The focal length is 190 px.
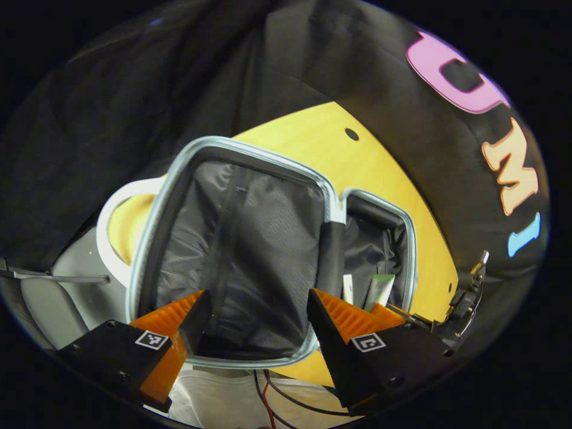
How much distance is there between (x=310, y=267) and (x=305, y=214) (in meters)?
0.084

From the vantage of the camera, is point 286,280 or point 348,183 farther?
point 348,183

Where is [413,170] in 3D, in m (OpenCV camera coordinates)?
(0.451, -0.175, 0.546)

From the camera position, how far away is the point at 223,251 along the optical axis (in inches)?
8.29

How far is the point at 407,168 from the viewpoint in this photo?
0.559m

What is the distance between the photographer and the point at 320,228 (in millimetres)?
268

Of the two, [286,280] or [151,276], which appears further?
[286,280]

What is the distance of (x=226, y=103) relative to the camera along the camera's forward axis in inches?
26.19

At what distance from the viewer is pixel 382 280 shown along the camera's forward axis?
32.9cm

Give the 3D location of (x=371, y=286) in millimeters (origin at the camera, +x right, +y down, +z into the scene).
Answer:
(176, 162, 331)

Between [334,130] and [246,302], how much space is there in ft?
1.665

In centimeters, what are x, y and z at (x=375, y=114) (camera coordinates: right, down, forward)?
(30.5, -37.1, 49.9)

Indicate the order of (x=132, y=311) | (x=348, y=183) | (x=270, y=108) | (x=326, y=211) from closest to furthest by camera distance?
1. (x=132, y=311)
2. (x=326, y=211)
3. (x=348, y=183)
4. (x=270, y=108)

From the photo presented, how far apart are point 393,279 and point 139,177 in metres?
0.980

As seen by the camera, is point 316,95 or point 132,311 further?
point 316,95

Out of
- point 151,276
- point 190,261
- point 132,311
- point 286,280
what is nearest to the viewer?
point 132,311

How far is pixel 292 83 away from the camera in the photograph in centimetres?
56.5

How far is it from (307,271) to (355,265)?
138 millimetres

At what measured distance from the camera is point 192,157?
21.2cm

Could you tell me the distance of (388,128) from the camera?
1.660 ft

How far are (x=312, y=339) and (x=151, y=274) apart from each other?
21.4 cm

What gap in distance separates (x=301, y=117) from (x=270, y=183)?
300 mm

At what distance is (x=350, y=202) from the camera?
32.2cm
